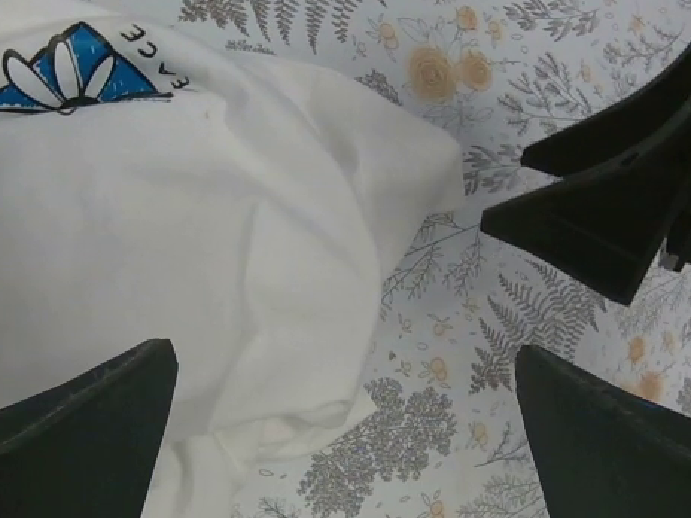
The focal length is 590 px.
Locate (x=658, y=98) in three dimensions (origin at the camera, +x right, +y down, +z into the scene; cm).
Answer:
(16.5, -8.4, 30.8)

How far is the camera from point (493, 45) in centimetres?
43.9

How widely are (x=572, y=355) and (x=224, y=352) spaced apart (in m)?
0.303

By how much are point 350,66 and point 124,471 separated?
0.315m

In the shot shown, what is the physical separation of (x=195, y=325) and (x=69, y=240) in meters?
0.062

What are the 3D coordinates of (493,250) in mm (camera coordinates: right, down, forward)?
(107, -6, 423)

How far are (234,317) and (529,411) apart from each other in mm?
157

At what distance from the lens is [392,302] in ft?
1.245

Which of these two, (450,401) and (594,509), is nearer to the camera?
(594,509)

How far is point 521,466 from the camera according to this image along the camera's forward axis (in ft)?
1.380

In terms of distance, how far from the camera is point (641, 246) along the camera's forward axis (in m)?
0.247

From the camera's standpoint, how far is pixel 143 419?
12.8 centimetres

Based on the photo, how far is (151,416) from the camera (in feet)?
0.435

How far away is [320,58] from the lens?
0.370m

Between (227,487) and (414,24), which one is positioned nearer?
(227,487)

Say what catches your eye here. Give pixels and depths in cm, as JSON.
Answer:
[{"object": "blue-and-white logo", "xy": [63, 72], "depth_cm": 26.7}]

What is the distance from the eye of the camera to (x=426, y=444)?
0.384 meters
